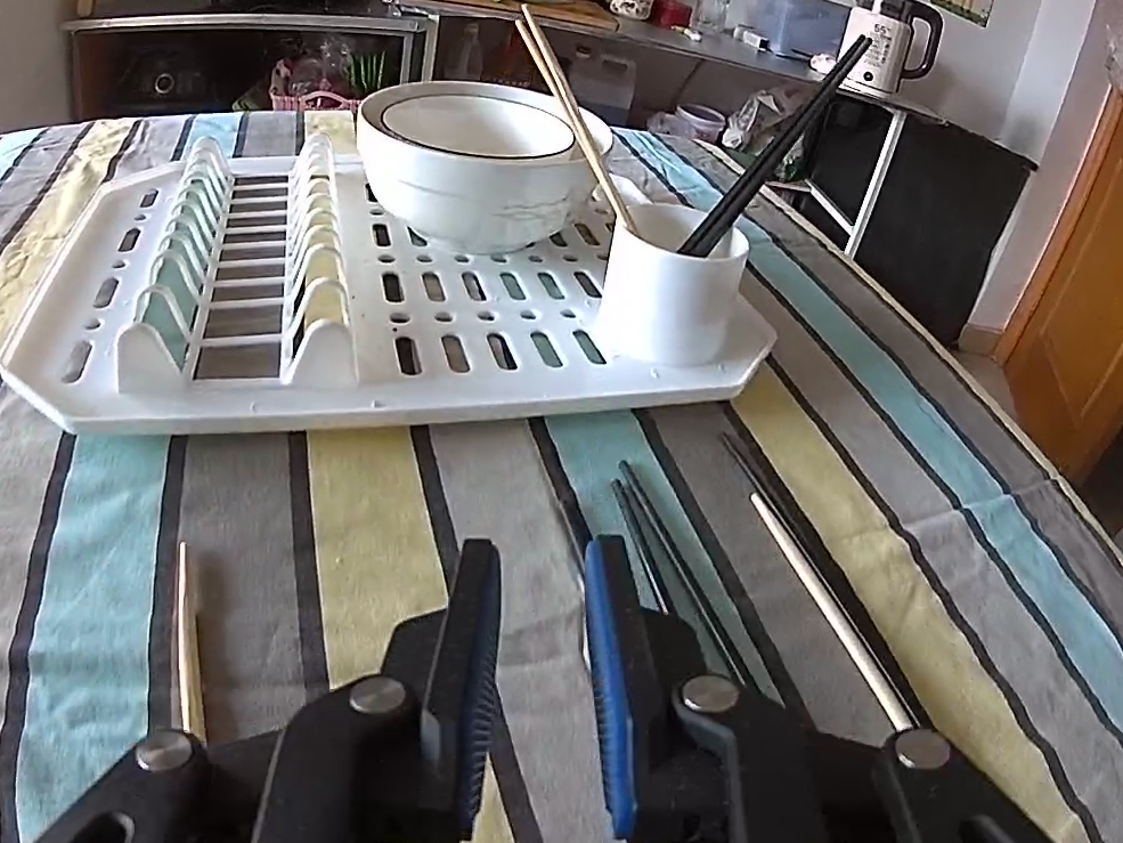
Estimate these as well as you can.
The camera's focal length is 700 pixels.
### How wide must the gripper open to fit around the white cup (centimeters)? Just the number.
6.5

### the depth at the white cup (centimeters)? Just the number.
32.8

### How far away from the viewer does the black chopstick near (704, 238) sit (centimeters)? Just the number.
35.2

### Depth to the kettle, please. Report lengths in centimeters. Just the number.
117.6

